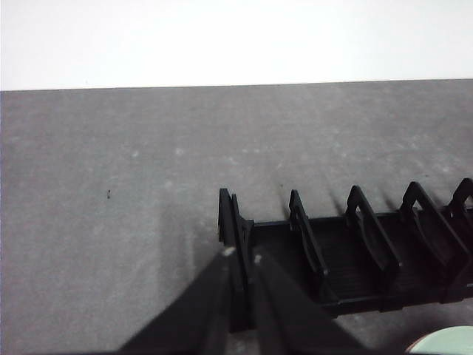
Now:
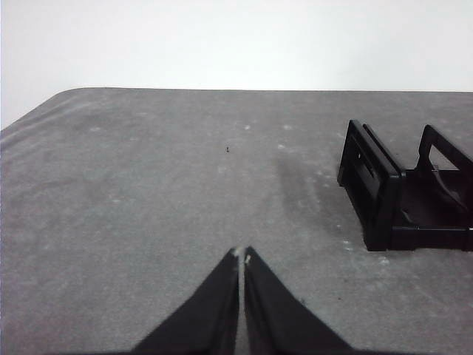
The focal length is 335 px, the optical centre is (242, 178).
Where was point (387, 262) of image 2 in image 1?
[244, 349]
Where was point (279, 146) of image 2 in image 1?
[167, 184]
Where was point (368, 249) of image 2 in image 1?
[229, 331]
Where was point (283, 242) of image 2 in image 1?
hidden
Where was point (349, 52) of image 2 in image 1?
[250, 45]
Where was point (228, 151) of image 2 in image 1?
[108, 197]
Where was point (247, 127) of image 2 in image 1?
[135, 154]
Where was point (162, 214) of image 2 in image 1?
[25, 309]
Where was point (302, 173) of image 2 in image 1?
[184, 225]
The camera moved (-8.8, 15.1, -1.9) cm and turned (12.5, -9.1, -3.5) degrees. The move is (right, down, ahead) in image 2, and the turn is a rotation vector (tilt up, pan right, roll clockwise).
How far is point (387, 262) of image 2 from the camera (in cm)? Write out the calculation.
In image 1: (244, 349)
Lens distortion: small
Corrected for the turn = (244, 349) rotated by (-12.5, 9.1, 3.5) degrees = (288, 459)
Parallax in y = 459 − 262 = 197 px
Pixels from centre = 459 − 178 = 281 px
Depth = (focal length × move down − pixels from centre × move ahead) / parallax = (335 × 15.1 − 281 × (-1.9)) / 197 = (5058.5 − (-533.9)) / 197 = 5592.4 / 197 = 28.4 cm
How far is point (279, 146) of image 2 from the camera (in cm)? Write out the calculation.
In image 1: (167, 184)
Lens distortion: small
Corrected for the turn = (167, 184) rotated by (-12.5, 9.1, 3.5) degrees = (218, 255)
Parallax in y = 255 − 146 = 109 px
Pixels from centre = 255 − 178 = 77 px
Depth = (focal length × move down − pixels from centre × move ahead) / parallax = (335 × 15.1 − 77 × (-1.9)) / 109 = (5058.5 − (-146.3)) / 109 = 5204.8 / 109 = 47.8 cm
